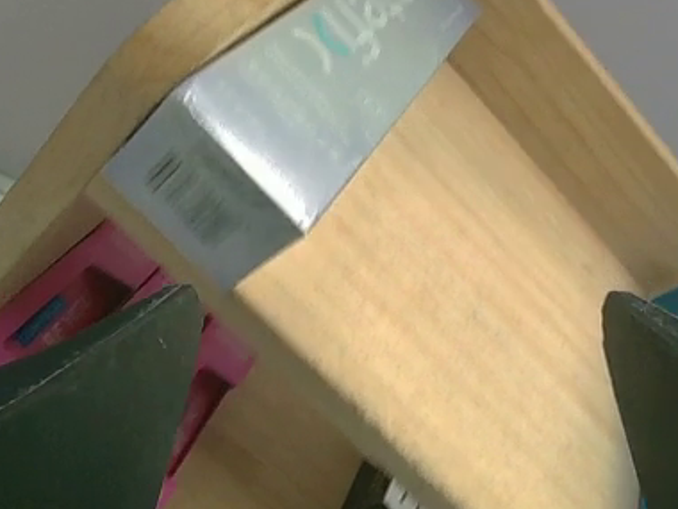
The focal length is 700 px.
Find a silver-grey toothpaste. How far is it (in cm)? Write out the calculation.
Position in the image: (293, 88)
Edges: (245, 40), (365, 160)
Size in pixels = √((365 - 245)² + (160 - 40)²) = 170 px
Actual size ≈ 4.3 cm
Distance = focal length · actual size / size in pixels = 700 · 4.3 / 170 = 17.7 cm
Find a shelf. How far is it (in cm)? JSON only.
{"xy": [455, 267], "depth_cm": 25.9}
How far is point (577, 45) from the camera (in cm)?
31.4
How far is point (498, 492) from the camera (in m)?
0.220
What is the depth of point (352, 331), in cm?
20.7
